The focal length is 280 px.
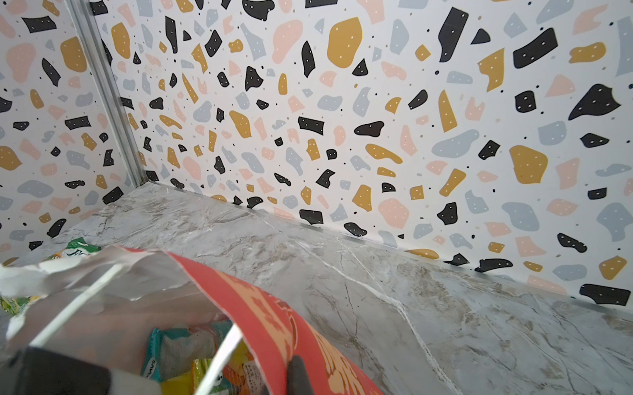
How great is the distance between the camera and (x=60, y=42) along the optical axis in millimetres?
557

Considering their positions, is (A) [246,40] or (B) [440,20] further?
(A) [246,40]

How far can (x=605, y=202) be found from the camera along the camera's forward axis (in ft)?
1.438

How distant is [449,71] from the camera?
1.423 ft

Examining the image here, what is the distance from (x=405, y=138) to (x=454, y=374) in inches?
13.03

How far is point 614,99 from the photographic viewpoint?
39.0 centimetres

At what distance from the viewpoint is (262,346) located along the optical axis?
77mm

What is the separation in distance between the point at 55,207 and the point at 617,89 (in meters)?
1.002

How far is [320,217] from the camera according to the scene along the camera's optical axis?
24.69 inches

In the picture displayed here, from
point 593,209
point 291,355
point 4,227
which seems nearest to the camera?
point 291,355

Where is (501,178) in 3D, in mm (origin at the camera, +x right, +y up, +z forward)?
(284, 25, 471)

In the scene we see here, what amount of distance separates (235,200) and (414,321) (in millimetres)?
475

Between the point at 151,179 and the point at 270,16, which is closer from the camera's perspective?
the point at 270,16

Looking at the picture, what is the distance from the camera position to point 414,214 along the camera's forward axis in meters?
0.547

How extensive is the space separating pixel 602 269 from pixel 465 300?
20.8cm

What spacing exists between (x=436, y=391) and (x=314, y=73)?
18.58 inches

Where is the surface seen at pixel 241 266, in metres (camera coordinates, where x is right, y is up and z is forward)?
(-0.142, -0.120, 0.500)

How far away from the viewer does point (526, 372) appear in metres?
0.375

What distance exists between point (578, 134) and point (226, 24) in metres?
0.561

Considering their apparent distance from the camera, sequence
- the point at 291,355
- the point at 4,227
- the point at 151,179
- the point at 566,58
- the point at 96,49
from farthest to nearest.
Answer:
the point at 151,179 → the point at 96,49 → the point at 4,227 → the point at 566,58 → the point at 291,355

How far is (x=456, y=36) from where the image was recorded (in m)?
0.414

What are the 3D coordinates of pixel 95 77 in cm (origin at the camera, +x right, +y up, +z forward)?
(-52.9, 26.8, 62.6)

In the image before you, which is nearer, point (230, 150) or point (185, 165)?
point (230, 150)
